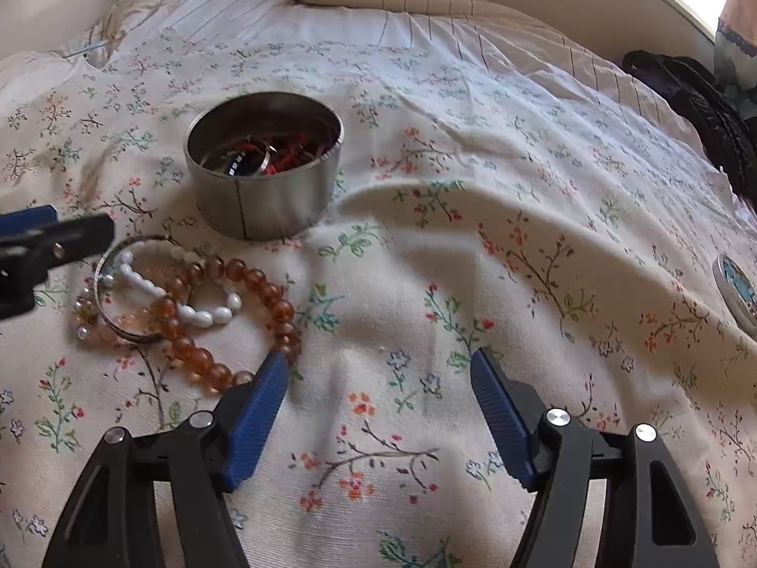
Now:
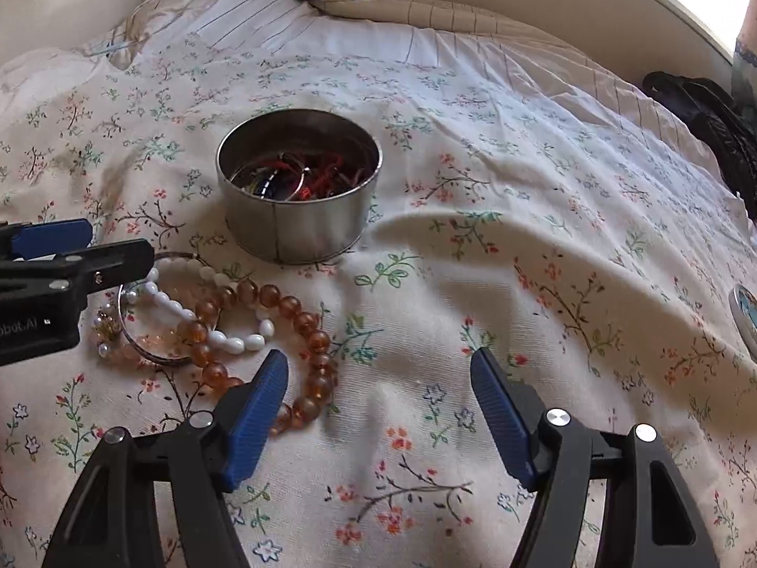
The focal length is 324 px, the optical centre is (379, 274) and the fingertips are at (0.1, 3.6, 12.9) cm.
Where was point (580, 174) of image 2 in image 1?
[552, 144]
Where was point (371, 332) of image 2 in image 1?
[333, 299]
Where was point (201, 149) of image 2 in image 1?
[174, 138]
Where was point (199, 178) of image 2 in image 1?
[171, 165]
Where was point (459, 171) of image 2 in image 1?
[424, 143]
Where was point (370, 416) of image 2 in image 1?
[333, 383]
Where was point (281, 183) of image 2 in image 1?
[250, 165]
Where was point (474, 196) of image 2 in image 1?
[438, 167]
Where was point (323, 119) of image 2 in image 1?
[290, 101]
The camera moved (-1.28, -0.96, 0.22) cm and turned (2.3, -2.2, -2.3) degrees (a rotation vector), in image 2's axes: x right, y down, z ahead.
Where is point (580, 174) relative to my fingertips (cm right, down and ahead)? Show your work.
In image 1: (552, 144)
Lens distortion: too large to triangulate
Depth ≈ 25.1 cm
Right of the camera ≈ 19.0 cm
Down from the camera ≈ -9.5 cm
From the fingertips = (right, down, depth) - fingertips = (19.0, -9.5, 25.1) - (0.1, 3.6, 12.9) = (18.9, -13.1, 12.2) cm
Between the fingers? no
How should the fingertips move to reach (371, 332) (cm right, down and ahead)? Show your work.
In image 1: (333, 299)
Lens distortion: small
Without the rotation = (333, 299) rotated by (-2.3, 2.2, 2.3) degrees = (344, 310)
Disparity in x = 344 - 371 = -27 px
Pixels from centre = 344 - 379 = -35 px
Depth = (focal length * move right - pixels from centre * move ahead) / disparity = (324 * (-1.28) - (-35) * 0.22) / (-27) = (-414.72 - (-7.7)) / (-27) = -407.02 / (-27) = 15.1 cm
Right of the camera = (x - centre x) * depth / focal length = (371 - 379) * 15.1 / 324 = -0.4 cm
Down from the camera = (y - centre y) * depth / focal length = (332 - 274) * 15.1 / 324 = 2.7 cm
From the fingertips = (right, down, depth) - fingertips = (-0.4, 2.7, 15.1) - (0.1, 3.6, 12.9) = (-0.5, -0.9, 2.2) cm
Between the fingers? no
